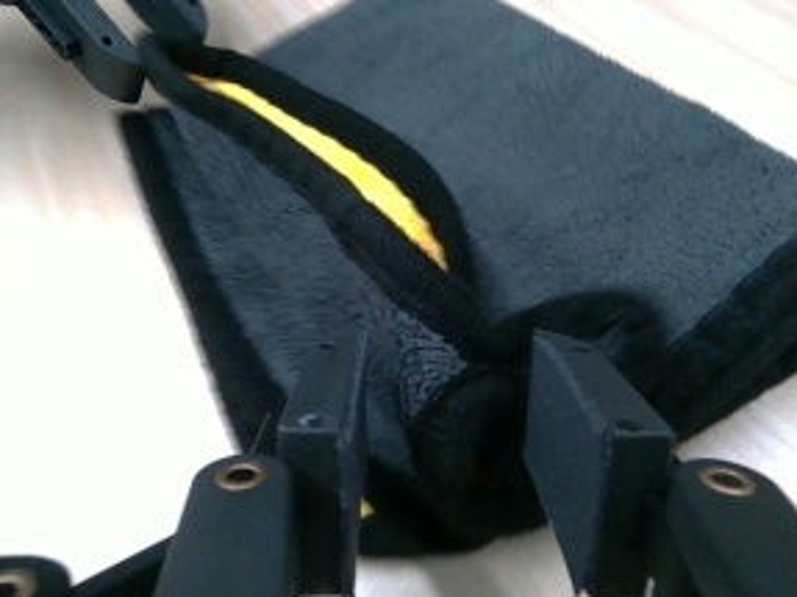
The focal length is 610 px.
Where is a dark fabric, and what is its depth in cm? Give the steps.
Pixel: (645, 234)
Endpoints: (200, 338), (742, 131)
Size in the image = sqrt((742 - 200)^2 + (338 - 131)^2) = 580 px
Real size ≈ 15.4 cm
Distance = focal length * real size / size in the image = 610 * 15.4 / 580 = 16.2 cm
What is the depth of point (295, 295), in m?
0.16
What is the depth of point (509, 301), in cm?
14.7
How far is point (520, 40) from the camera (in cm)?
20.5
